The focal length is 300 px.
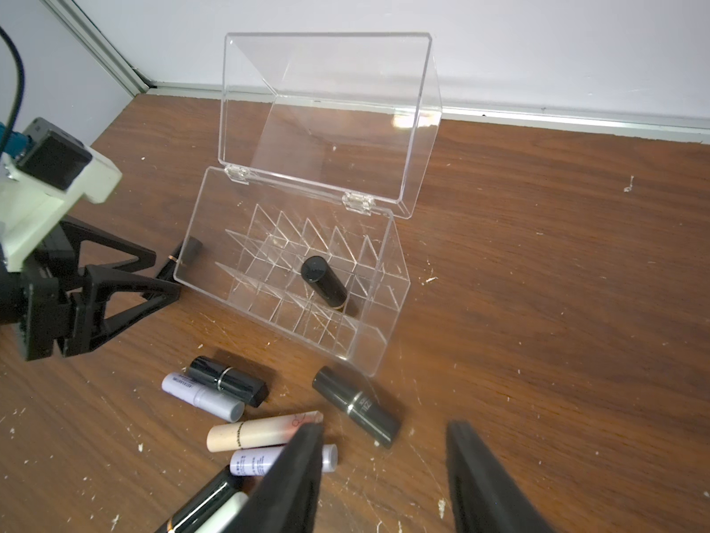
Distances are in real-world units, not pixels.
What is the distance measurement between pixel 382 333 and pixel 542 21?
308 millimetres

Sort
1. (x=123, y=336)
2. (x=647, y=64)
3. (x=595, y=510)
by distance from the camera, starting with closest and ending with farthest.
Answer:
(x=595, y=510), (x=647, y=64), (x=123, y=336)

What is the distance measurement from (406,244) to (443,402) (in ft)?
0.461

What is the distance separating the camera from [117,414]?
30.8cm

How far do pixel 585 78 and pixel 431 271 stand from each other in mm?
245

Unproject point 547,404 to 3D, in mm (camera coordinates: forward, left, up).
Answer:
(212, -142, -95)

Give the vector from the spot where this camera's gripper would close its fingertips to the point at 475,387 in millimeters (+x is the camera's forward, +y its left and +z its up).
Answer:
(134, -90, -38)

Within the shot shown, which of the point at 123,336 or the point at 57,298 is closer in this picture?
the point at 57,298

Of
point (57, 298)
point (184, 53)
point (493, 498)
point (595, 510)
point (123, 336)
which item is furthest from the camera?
point (184, 53)

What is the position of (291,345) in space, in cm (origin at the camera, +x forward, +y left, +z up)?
(28.8, 5.9, -7.0)

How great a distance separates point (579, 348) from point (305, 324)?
231 millimetres

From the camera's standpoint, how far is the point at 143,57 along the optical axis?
0.558 m

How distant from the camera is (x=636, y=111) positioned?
0.967 ft

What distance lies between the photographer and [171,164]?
0.491m

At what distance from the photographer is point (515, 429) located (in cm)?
21.0

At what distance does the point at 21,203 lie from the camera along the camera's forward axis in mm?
211

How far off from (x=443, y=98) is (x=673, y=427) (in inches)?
14.70

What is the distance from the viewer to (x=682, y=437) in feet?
0.602

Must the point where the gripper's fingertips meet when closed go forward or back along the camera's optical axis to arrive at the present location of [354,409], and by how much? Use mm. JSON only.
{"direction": "forward", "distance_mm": 133}

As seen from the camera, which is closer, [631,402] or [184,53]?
[631,402]

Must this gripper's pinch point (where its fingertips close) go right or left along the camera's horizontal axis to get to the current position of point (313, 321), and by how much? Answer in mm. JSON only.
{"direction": "left", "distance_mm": 44}

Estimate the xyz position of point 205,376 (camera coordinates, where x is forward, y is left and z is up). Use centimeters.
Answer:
(27.8, 13.6, -9.3)

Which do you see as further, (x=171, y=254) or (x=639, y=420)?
(x=171, y=254)

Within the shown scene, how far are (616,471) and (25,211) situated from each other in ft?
1.406

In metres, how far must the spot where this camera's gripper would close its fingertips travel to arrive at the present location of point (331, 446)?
0.156

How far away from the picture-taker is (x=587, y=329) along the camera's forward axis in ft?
0.741

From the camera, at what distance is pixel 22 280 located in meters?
0.221
